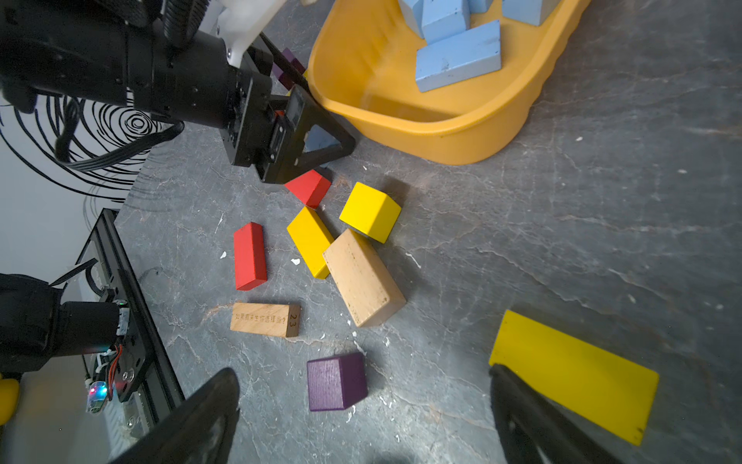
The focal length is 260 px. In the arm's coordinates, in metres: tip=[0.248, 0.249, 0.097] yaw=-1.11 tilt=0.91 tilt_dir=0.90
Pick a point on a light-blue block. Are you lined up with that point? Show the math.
Light-blue block: pixel (462, 57)
Going straight down, the gripper lands at: (430, 356)
Gap right in the image ≈ 0.046 m
Gap up in the image ≈ 0.191 m
Image right, in the arm's axes = (cos(yaw), sin(yaw)) = (cos(-1.11), sin(-1.11)) = (0.445, -0.896)
Image up, in the arm's axes = (-sin(yaw), cos(yaw)) = (0.896, 0.445)
Move = gap right × image right + gap up × image up = 0.046 × (0.445, -0.896) + 0.191 × (0.896, 0.445) = (0.192, 0.044) m
New position = tip + move = (0.248, 0.249) + (0.192, 0.044) = (0.440, 0.293) m
Length of the move = √(0.192² + 0.044²) = 0.197 m
Lined up (within 0.02 m)? 0.197 ≥ 0.02, so no
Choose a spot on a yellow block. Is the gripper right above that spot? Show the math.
Yellow block: pixel (588, 379)
Going straight down, the gripper lands at: (430, 356)
Gap right in the image ≈ 0.078 m
Gap up in the image ≈ -0.005 m
Image right, in the arm's axes = (cos(yaw), sin(yaw)) = (cos(-1.11), sin(-1.11)) = (0.445, -0.896)
Image up, in the arm's axes = (-sin(yaw), cos(yaw)) = (0.896, 0.445)
Move = gap right × image right + gap up × image up = 0.078 × (0.445, -0.896) + (-0.005) × (0.896, 0.445) = (0.030, -0.072) m
New position = tip + move = (0.248, 0.249) + (0.030, -0.072) = (0.278, 0.177) m
Length of the move = √(0.030² + (-0.072)²) = 0.078 m
Lined up (within 0.02 m)? 0.078 ≥ 0.02, so no
